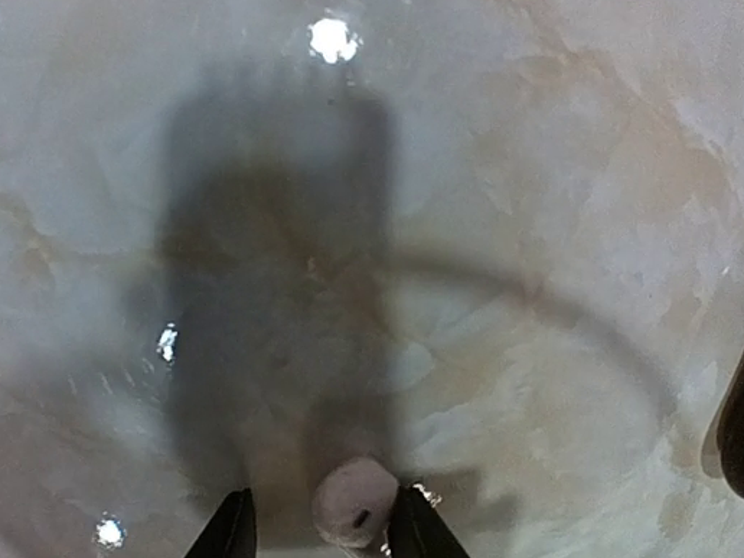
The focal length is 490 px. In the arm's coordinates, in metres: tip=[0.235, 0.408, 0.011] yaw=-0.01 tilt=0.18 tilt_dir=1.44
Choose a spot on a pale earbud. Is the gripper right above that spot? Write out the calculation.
Pale earbud: at (355, 501)
Going straight down, the gripper lands at: (323, 512)
Offset right in the image ≈ 0.006 m
Offset up in the image ≈ 0.005 m
Image right, in the arm's axes = (cos(yaw), sin(yaw)) = (cos(-0.01), sin(-0.01)) = (1.000, -0.010)
Image up, in the arm's axes = (-sin(yaw), cos(yaw)) = (0.010, 1.000)
Move = offset right · image right + offset up · image up = 0.006 · (1.000, -0.010) + 0.005 · (0.010, 1.000) = (0.006, 0.005) m
New position = tip + move = (0.235, 0.408) + (0.006, 0.005) = (0.241, 0.413) m
Distance to move = √(0.006² + 0.005²) = 0.008 m
Lined up (within 0.02 m)? 0.008 < 0.02, so yes
